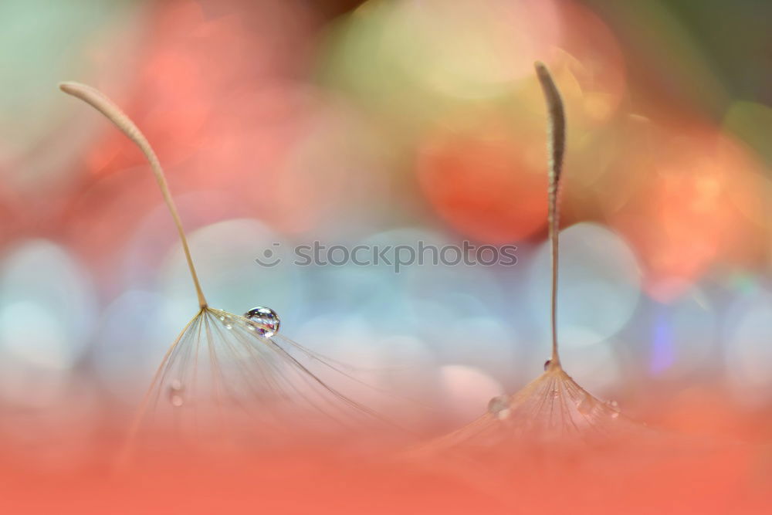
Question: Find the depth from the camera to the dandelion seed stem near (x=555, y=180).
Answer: 3.3 cm

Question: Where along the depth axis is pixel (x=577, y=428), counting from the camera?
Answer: 3.6 cm

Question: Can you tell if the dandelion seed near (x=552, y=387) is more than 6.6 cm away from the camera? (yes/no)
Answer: No

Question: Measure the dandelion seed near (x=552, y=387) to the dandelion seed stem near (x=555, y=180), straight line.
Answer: 1.0 cm

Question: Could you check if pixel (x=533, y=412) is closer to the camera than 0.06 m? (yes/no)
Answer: Yes

